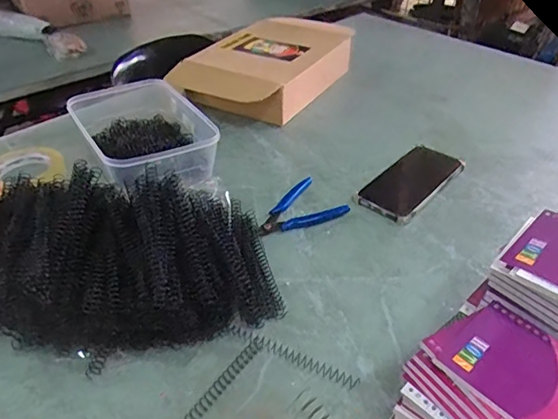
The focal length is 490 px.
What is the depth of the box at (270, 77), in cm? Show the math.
Opposite edges: (164, 79), (354, 31)
True span parallel to the image plane ≈ 37.2 cm
Apparent span = √((354 − 164)² + (79 − 31)²) = 196 px
Distance = focal length × true span / apparent span = 490 × 37.2 / 196 = 93.0 cm
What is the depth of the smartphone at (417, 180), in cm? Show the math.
Opposite edges: (357, 201), (464, 163)
True span parallel to the image plane ≈ 15.9 cm
Apparent span = √((464 − 357)² + (201 − 163)²) = 114 px
Distance = focal length × true span / apparent span = 490 × 15.9 / 114 = 68.3 cm
